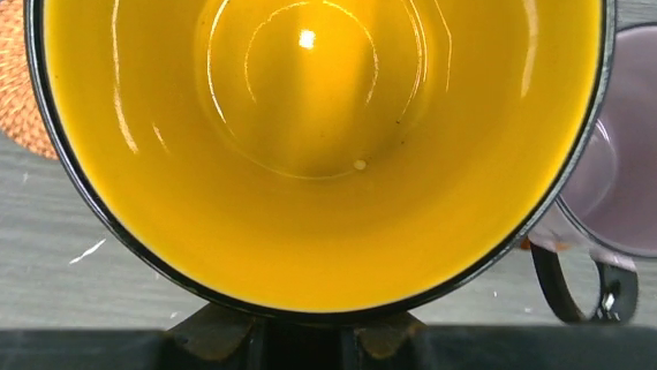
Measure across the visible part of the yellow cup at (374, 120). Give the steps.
Real span ≈ 9.2 cm
Endpoints: (46, 120), (593, 120)
Apparent span = 593 - 46 = 547 px
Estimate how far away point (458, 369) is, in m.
0.038
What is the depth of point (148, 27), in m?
0.097
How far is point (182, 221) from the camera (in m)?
0.097
